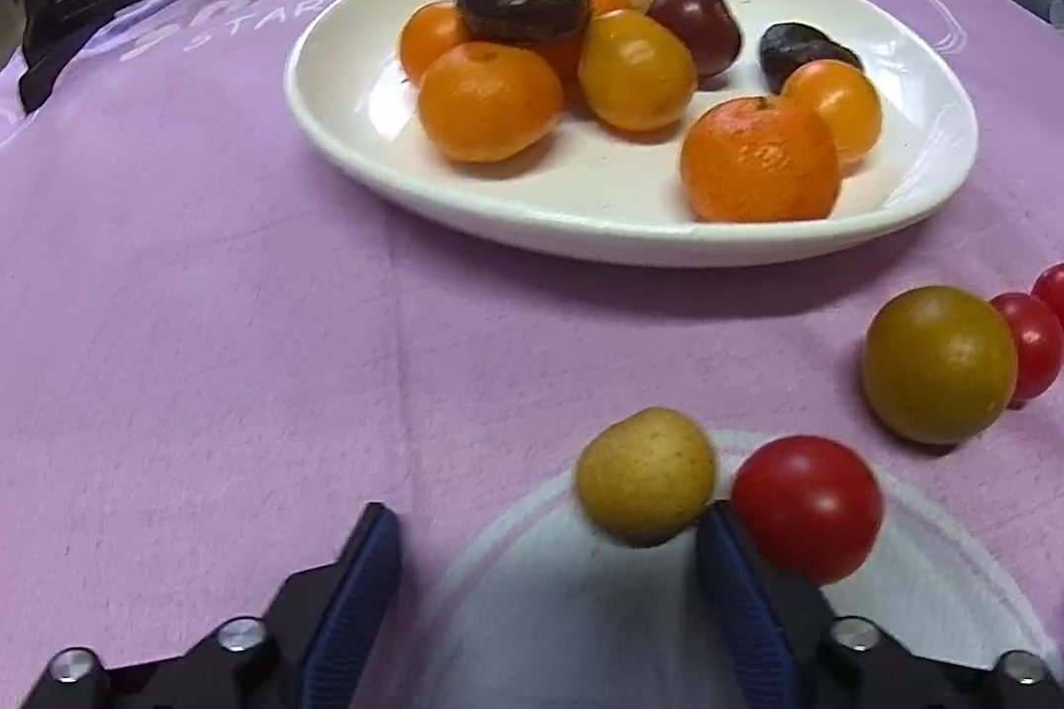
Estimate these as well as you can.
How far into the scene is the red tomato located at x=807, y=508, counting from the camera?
That's 10.1 cm.
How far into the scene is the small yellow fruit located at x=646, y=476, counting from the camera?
That's 10.9 cm.
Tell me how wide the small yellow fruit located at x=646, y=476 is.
I'd estimate 2.8 cm.
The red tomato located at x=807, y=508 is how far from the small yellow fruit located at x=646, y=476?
Roughly 3.0 cm.
